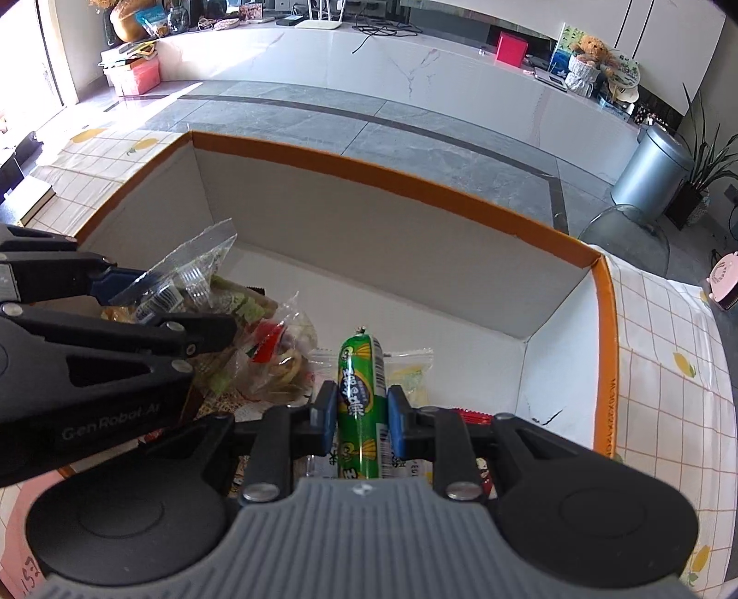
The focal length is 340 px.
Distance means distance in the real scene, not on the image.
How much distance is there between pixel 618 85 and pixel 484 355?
1.60 meters

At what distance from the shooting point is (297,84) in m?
1.37

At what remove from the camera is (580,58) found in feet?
3.07

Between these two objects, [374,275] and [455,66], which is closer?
[374,275]

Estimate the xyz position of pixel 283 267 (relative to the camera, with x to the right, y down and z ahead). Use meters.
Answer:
(-0.069, -0.035, 0.278)

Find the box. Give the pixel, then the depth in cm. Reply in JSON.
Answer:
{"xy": [392, 180], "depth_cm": 18.6}

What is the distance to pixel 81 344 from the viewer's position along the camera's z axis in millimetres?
72

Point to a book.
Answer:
[30,201]

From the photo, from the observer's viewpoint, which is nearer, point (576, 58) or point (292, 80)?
point (576, 58)

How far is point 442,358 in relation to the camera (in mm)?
246

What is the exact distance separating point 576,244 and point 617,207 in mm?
1386

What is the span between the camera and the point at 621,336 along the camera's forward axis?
27.4 centimetres

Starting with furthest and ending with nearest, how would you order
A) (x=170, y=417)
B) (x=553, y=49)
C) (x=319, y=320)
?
(x=553, y=49) → (x=319, y=320) → (x=170, y=417)

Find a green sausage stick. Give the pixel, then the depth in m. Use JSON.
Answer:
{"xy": [361, 396], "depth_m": 0.131}

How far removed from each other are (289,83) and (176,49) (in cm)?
76.1

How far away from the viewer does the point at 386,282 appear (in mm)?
259

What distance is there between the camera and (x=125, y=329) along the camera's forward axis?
87 millimetres

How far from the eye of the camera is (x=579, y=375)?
0.16 metres

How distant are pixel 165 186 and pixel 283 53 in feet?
5.01

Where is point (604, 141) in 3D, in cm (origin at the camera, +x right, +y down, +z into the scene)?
(101.5, -72.2, 108.8)
